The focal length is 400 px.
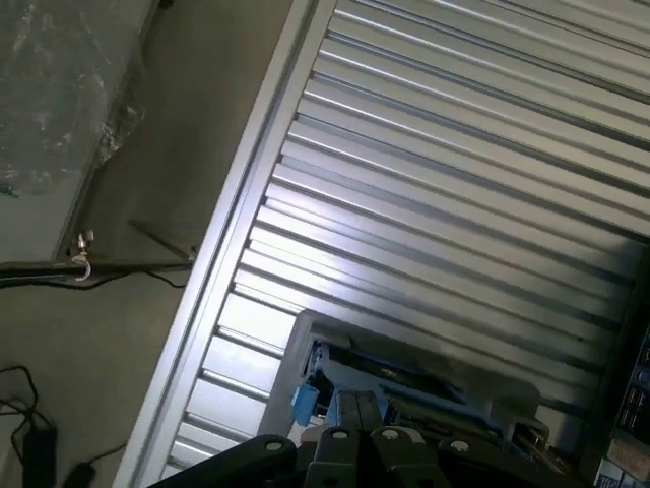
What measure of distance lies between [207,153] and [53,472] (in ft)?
3.448

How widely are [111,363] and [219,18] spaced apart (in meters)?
1.115

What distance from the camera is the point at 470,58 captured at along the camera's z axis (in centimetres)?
35.3

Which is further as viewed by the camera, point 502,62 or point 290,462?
point 502,62

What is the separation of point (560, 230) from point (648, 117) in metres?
0.126

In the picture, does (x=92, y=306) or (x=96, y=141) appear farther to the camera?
(x=92, y=306)

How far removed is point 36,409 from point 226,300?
1.229 m

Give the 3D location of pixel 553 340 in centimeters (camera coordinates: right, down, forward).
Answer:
(19.5, 7.8, 33.8)

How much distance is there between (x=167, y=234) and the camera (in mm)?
1210

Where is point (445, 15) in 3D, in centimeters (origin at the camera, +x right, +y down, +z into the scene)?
(10.9, -21.0, 35.6)

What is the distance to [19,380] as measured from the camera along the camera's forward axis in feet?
3.916

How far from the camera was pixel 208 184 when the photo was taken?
1.213 m

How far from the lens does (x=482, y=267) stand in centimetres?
34.3

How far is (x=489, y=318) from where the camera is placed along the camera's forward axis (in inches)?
13.41

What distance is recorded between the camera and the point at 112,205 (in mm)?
1221

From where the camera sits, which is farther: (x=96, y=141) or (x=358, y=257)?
(x=96, y=141)

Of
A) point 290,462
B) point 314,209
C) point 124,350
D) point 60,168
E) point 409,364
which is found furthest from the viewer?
point 124,350

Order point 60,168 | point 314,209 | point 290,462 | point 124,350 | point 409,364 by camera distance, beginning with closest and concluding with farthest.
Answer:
point 290,462
point 409,364
point 314,209
point 60,168
point 124,350

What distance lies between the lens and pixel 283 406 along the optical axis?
33.4 centimetres

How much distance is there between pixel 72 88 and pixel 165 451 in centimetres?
104.3

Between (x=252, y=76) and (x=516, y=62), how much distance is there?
1.032 metres

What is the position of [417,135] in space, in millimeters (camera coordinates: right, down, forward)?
(82, -99, 351)

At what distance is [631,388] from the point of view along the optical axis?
0.314 meters
